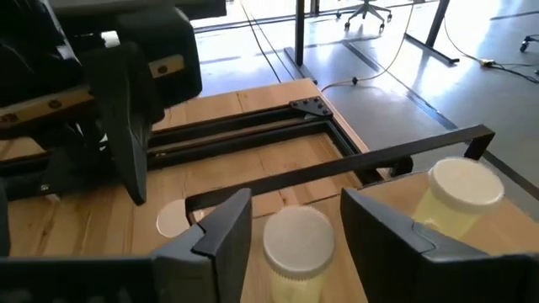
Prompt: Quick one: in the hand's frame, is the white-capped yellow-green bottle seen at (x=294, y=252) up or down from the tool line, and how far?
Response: Down by 1.0 cm

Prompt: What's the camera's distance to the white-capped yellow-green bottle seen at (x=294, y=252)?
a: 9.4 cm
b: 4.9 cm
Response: a: 9.4 cm

